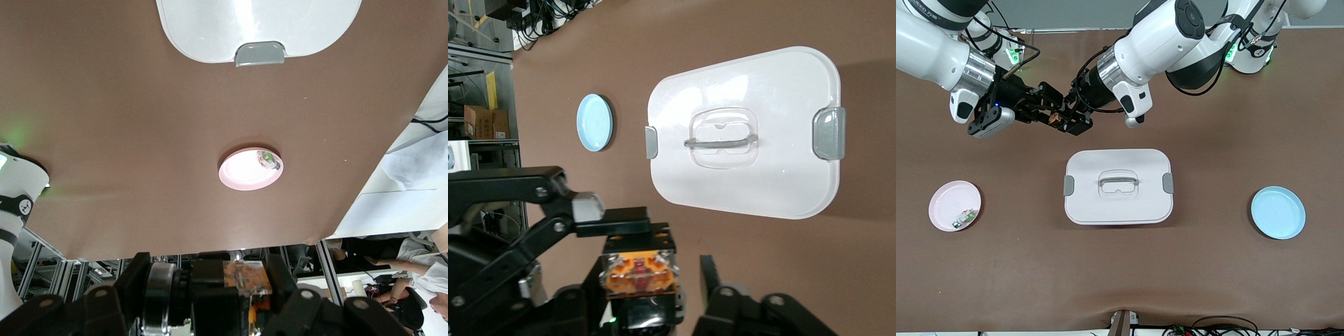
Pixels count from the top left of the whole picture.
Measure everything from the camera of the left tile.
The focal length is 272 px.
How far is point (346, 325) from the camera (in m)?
0.100
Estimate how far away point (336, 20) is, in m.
0.325
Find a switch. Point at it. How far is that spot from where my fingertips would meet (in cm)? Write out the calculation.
Where the fingertips would meet: pixel (209, 273), depth ≈ 16.4 cm
Switch: pixel (246, 276), depth ≈ 14.0 cm
Forward = object depth − fingertip depth = 14.0 − 16.4 = -2.4 cm
Right of the fingertips ≈ 2.1 cm
Down from the fingertips ≈ -0.7 cm
Straight-line distance = √(forward² + right² + down²) = √((-2.4)² + 2.1² + (-0.7)²) = 3.3 cm
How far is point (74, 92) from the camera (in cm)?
54.0
